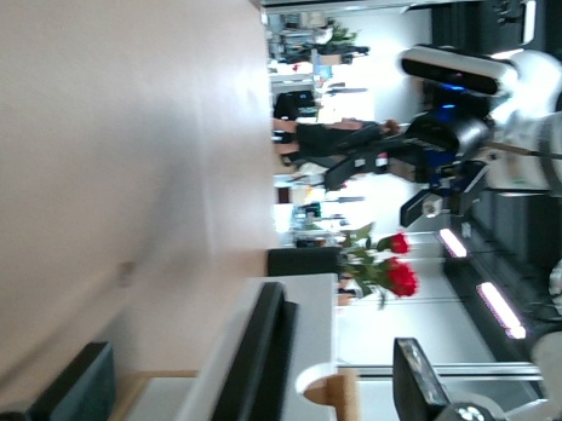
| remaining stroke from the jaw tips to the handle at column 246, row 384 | 0.04 m. |
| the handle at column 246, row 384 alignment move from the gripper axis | Left: 0.01 m; down: 0.04 m. |
